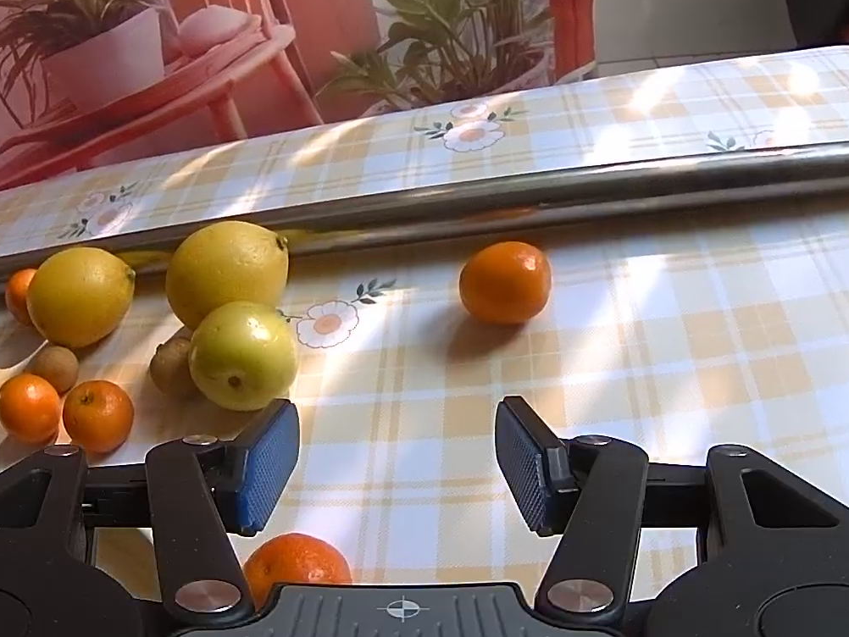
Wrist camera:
- Width across the green apple at (x=243, y=355), please.
A) 2.2 cm B) 4.8 cm
- B
- Which of these is closer to the viewer: the long metal pole at (x=510, y=201) or the green apple at (x=243, y=355)?
A) the green apple B) the long metal pole
- A
- I'd like to know which is nearer the camera: the kiwi at (x=171, y=362) or the tabletop at (x=722, y=349).
A) the kiwi B) the tabletop
- B
